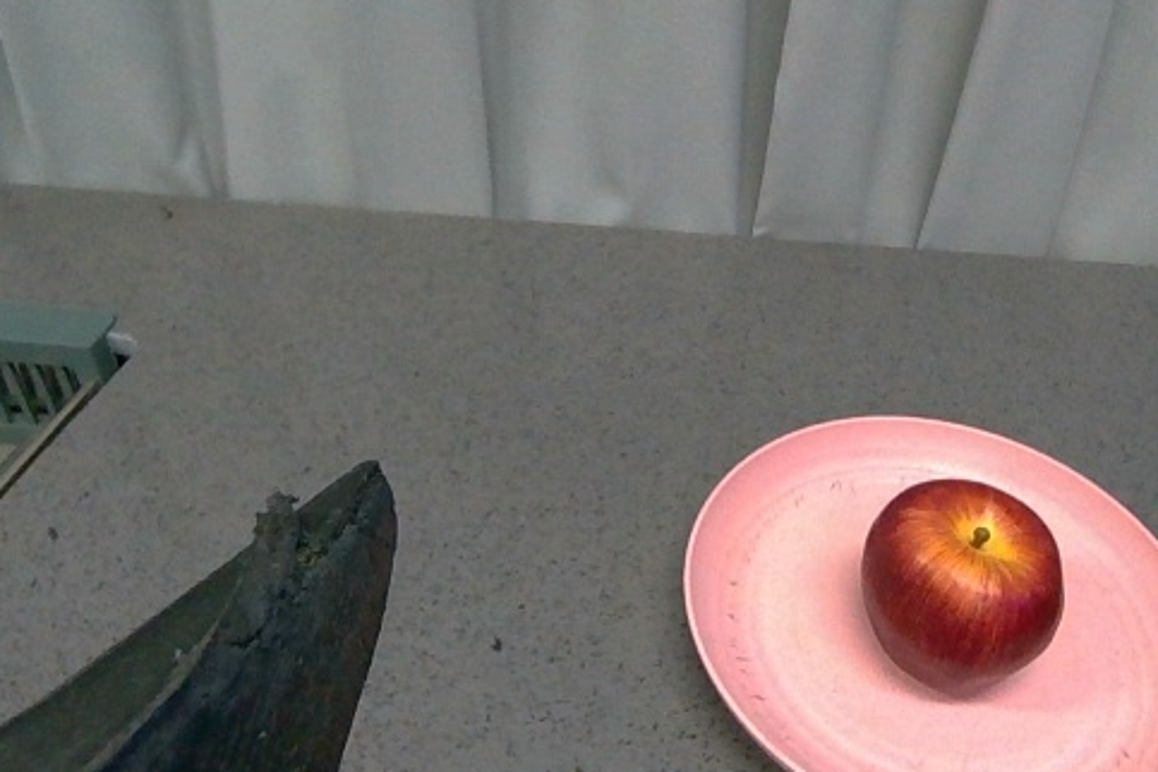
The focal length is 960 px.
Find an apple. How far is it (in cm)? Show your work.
Location: (962, 562)
Endpoints: (962, 480), (962, 694)
Size in the image = 694 − 480 = 214 px
Real size ≈ 8.4 cm
Depth = focal length × real size / size in the image = 960 × 8.4 / 214 = 37.7 cm
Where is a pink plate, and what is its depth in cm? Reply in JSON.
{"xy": [1084, 742], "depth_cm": 38.1}
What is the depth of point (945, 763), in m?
0.372
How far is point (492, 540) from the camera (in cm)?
46.2
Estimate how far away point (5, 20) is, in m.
0.656
